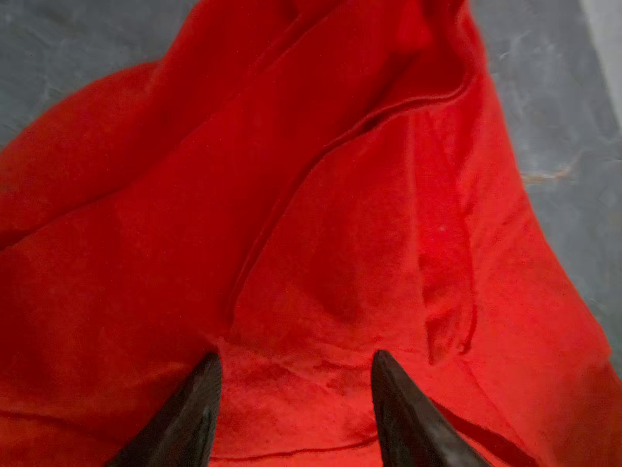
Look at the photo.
nearer item, the point at column 173, row 146 vs the point at column 521, row 274	the point at column 173, row 146
the point at column 70, row 82 camera range	76 mm
the point at column 361, row 314 depth value	116 mm
